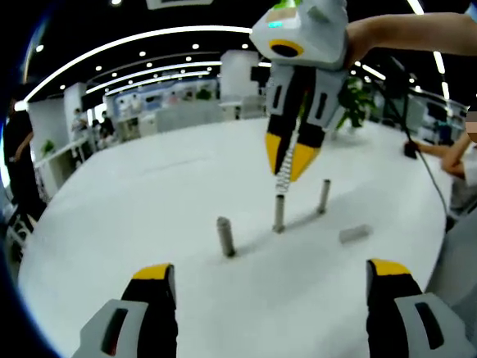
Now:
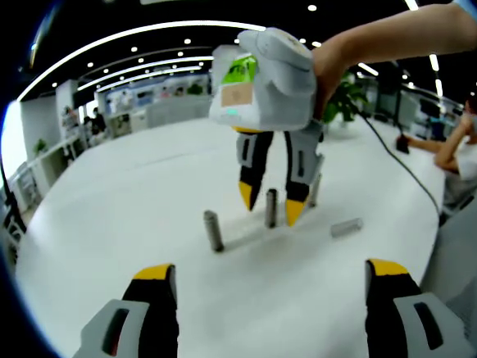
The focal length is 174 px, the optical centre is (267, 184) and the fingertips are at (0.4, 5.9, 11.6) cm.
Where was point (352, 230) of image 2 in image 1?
[360, 236]
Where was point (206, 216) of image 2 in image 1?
[219, 223]
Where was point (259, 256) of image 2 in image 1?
[267, 261]
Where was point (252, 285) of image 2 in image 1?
[260, 289]
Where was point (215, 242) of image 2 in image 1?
[227, 247]
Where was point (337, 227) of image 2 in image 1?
[345, 233]
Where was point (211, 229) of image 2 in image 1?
[224, 235]
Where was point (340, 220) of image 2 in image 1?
[349, 226]
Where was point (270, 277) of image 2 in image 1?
[279, 281]
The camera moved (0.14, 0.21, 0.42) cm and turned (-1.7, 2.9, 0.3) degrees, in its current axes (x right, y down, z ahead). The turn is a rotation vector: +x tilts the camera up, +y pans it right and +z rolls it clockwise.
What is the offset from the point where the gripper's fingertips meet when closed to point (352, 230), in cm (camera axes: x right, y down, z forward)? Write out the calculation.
Same point in image 1: (360, 236)
Lens distortion: too large to triangulate
Depth ≈ 22.8 cm
Right of the camera ≈ 12.5 cm
Down from the camera ≈ 6.8 cm
Offset = (right, down, depth) - fingertips = (12.5, 6.8, 22.8) - (0.4, 5.9, 11.6) = (12.1, 0.9, 11.2) cm
Between the fingers? no
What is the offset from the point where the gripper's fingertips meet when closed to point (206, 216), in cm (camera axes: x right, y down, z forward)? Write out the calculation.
Same point in image 1: (219, 223)
Lens distortion: small
Without the rotation = (219, 223) rotated by (1.7, -2.9, -0.3) degrees = (210, 218)
Disparity in x = 210 - 206 = 4 px, too small to triangulate
Depth ≈ 16.9 cm
Right of the camera ≈ -6.3 cm
Down from the camera ≈ 3.3 cm
Offset = (right, down, depth) - fingertips = (-6.3, 3.3, 16.9) - (0.4, 5.9, 11.6) = (-6.7, -2.6, 5.3) cm
Between the fingers? no
